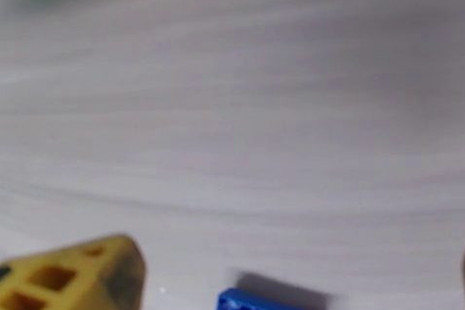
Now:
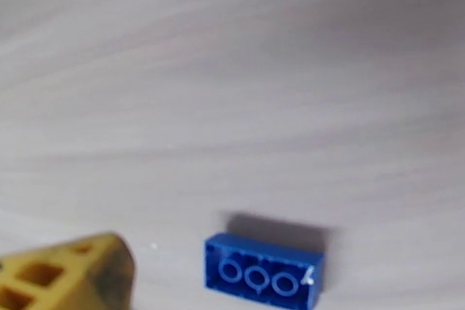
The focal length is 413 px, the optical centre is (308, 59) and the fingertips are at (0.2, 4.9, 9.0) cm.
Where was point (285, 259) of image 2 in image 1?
out of view
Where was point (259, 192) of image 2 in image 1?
[271, 257]
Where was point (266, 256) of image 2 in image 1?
out of view
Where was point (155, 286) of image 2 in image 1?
out of view
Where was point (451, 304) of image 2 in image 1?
out of view
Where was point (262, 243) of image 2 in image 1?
[270, 301]
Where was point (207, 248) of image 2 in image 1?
[219, 301]
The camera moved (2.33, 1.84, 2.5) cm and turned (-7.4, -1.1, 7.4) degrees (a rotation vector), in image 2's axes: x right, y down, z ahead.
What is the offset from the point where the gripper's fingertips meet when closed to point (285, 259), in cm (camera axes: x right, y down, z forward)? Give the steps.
Same point in image 1: out of view, so can't triangulate
Depth by eye ≈ 18.9 cm
Right of the camera ≈ -1.2 cm
Down from the camera ≈ 10.1 cm
Offset = (right, down, depth) - fingertips = (-1.2, 10.1, 18.9) - (0.2, 4.9, 9.0) = (-1.4, 5.2, 9.9) cm
Is that point where the fingertips would close? no
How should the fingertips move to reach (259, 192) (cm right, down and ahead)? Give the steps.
Same point in image 1: (271, 257)
Lens distortion: small
With the camera's turn undone = (271, 257) rotated by (7.4, 1.1, -7.4) degrees = (302, 197)
Shift in x = 302 - 259 = 43 px
Pixels from centre = 302 - 308 = -6 px
Depth = (focal length * move right - pixels from centre * move ahead) / shift = (413 * 2.33 - (-6) * 2.5) / 43 = (962.29 - (-15)) / 43 = 977.29 / 43 = 22.7 cm
Right of the camera ≈ -2.8 cm
Down from the camera ≈ 7.6 cm
Offset = (right, down, depth) - fingertips = (-2.8, 7.6, 22.7) - (0.2, 4.9, 9.0) = (-3.0, 2.7, 13.7) cm
Is that point where the fingertips would close? no
